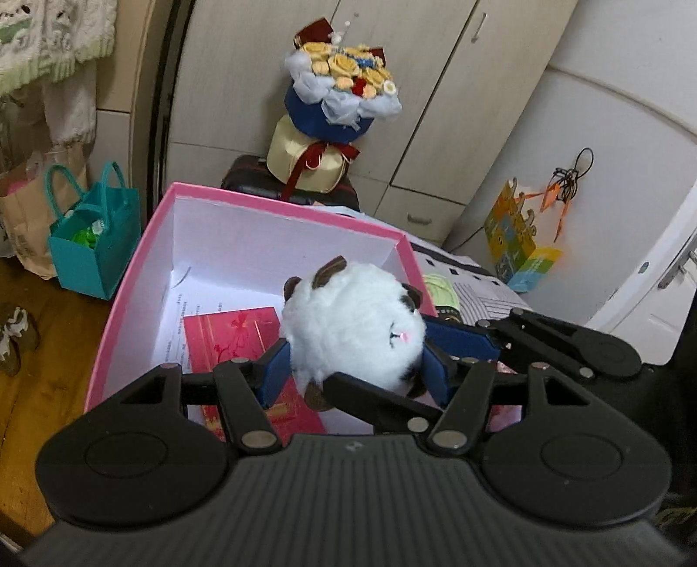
1. Could you estimate how far pixel column 300, row 352 is from the camera (metres)? Digits only.
0.145
2. Please tell me the depth of pixel column 252, row 432 as seen from the camera. Measure in metres. Digits only.
0.061
3. Tell me how far into the scene pixel column 143, row 288 sits, measured from the camera. Measure in metres. Digits only.
0.185
4. Where along the depth axis is pixel column 368, row 137, counting from the camera (metres)? Digits only.
0.910
